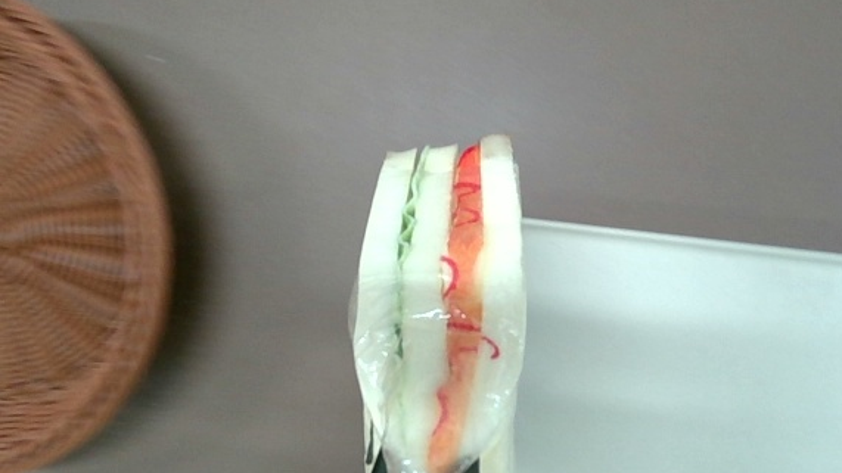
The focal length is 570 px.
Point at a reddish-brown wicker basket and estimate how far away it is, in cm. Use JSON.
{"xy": [67, 232], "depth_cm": 35.2}
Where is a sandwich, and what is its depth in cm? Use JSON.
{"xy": [443, 305], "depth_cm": 16.1}
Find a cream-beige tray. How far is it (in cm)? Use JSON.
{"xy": [738, 408], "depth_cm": 36.8}
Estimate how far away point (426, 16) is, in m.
0.35
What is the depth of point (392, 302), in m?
0.16
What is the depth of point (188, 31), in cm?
34.9
